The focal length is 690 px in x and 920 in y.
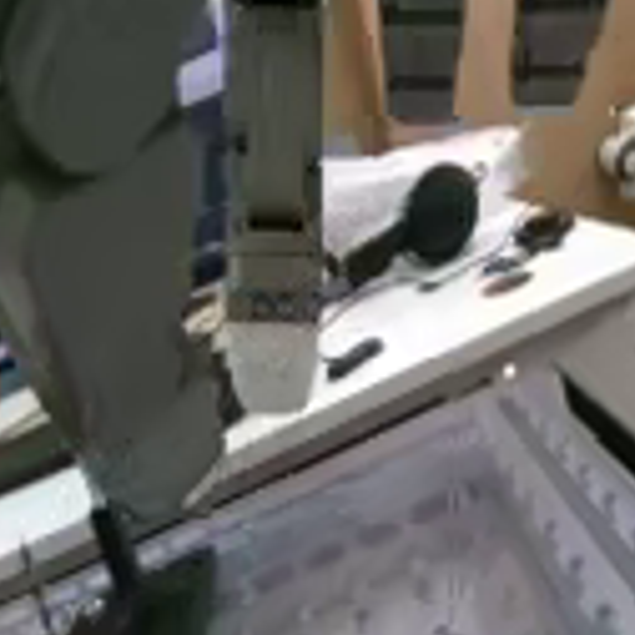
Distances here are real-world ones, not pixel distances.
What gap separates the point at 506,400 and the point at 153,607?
0.629 ft

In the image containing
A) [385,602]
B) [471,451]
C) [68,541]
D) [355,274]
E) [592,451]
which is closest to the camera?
[385,602]

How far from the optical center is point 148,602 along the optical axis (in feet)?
1.033

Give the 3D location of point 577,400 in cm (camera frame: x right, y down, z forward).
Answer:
(13.7, 3.3, 35.2)

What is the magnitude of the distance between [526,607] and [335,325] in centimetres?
70.3

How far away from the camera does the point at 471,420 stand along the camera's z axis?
1.180ft

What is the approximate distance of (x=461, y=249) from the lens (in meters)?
0.981

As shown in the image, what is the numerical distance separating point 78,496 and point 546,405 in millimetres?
558

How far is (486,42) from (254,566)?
7.760 ft

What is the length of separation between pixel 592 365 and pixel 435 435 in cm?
8.9

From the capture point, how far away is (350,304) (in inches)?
38.44

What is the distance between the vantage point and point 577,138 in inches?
98.38

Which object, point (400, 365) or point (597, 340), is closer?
point (597, 340)

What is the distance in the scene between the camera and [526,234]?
88.0cm

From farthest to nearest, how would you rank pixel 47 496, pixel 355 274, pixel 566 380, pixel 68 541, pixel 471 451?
pixel 355 274 > pixel 47 496 > pixel 68 541 > pixel 566 380 > pixel 471 451

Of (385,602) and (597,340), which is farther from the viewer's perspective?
(597,340)

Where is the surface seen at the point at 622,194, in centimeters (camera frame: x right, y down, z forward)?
(110.4, -33.8, 242.4)

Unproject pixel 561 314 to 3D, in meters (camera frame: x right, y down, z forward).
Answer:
(0.247, -0.002, 0.678)

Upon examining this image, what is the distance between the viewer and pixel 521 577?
237 mm

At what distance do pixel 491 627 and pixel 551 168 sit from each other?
247.4 centimetres

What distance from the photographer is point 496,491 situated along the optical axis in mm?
292

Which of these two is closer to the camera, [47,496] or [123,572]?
[123,572]

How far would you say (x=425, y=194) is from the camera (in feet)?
3.159
